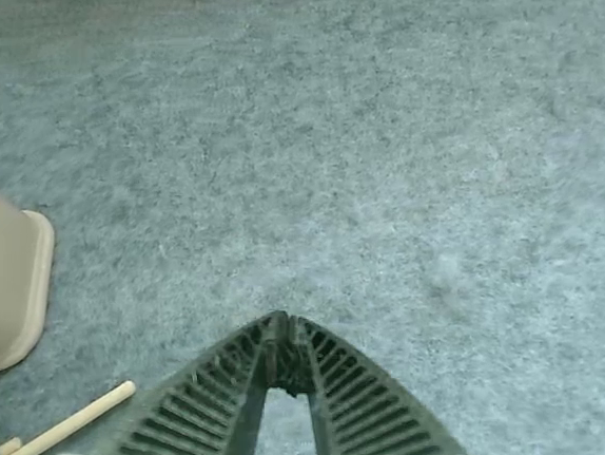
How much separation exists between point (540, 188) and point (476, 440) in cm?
11.0

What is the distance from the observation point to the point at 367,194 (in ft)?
0.705

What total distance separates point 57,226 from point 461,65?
211 millimetres

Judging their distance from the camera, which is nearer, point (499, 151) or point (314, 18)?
point (499, 151)

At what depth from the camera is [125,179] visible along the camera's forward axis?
232mm

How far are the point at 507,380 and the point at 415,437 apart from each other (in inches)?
4.46

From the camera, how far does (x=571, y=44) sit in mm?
241

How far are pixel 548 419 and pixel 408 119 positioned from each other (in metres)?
0.142

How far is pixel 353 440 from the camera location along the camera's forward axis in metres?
0.079

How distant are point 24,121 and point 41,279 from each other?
3.83 inches

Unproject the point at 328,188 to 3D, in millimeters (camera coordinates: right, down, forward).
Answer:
(12, -18, 218)

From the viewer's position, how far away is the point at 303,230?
0.689 feet

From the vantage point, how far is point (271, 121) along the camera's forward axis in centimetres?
23.9

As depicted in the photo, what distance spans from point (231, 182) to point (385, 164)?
7.3 centimetres

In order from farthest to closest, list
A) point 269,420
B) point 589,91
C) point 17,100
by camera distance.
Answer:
point 17,100 → point 589,91 → point 269,420

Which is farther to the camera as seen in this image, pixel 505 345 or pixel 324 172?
pixel 324 172

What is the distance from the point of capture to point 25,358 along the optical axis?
0.198m

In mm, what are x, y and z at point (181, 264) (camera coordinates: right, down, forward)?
(-53, 16, 209)

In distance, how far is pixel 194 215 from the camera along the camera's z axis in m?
0.219

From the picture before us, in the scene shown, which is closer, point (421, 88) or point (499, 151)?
point (499, 151)

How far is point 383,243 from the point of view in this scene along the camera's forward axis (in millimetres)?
203

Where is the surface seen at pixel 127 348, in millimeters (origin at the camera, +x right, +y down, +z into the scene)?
(-71, 49, 195)

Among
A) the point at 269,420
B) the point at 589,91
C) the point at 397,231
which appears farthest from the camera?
the point at 589,91
